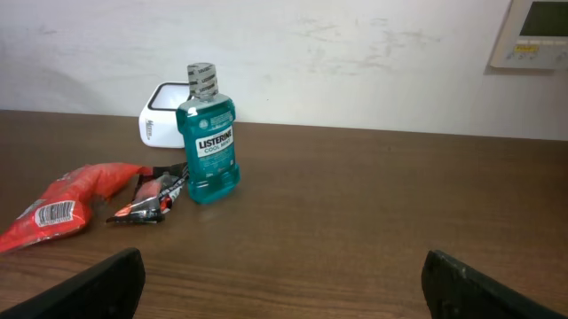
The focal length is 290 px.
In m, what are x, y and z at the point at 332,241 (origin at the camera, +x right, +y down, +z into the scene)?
(0.059, 0.096, 0.332)

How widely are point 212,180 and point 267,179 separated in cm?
9.5

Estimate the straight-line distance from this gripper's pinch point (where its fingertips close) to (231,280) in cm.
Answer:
21.2

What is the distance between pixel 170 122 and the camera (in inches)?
19.57

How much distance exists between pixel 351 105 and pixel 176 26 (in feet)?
1.254

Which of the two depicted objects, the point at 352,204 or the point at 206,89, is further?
the point at 352,204

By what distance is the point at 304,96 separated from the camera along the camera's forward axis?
0.602 m

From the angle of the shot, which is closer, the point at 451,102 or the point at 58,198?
the point at 58,198

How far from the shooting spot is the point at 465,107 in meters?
0.584

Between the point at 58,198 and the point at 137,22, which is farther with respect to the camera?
the point at 137,22

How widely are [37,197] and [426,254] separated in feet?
1.652

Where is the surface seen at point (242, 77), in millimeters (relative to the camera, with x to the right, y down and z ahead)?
(-80, -167, 595)

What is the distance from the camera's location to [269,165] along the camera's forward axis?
47.9cm

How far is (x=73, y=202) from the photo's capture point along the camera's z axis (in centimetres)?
30.0

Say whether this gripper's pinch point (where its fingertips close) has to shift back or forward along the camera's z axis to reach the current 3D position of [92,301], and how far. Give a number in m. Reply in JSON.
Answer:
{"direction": "back", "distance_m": 0.024}

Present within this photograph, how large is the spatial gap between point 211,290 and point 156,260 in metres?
0.074

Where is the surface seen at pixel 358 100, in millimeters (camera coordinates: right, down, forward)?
(160, -120, 596)

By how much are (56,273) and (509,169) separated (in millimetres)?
651

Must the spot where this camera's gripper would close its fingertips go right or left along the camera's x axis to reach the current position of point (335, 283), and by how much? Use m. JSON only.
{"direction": "right", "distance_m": 0.054}

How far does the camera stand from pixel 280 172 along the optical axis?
460mm

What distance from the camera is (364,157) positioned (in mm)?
510

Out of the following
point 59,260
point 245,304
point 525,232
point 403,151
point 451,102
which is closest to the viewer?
point 245,304

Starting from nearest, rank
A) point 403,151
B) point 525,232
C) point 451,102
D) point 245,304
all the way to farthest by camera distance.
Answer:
point 245,304
point 525,232
point 403,151
point 451,102

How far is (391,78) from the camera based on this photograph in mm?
568

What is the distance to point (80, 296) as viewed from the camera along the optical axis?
6.6 centimetres

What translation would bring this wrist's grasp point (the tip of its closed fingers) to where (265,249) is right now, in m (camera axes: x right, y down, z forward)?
(-0.017, 0.066, 0.224)

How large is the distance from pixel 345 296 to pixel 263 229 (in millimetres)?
121
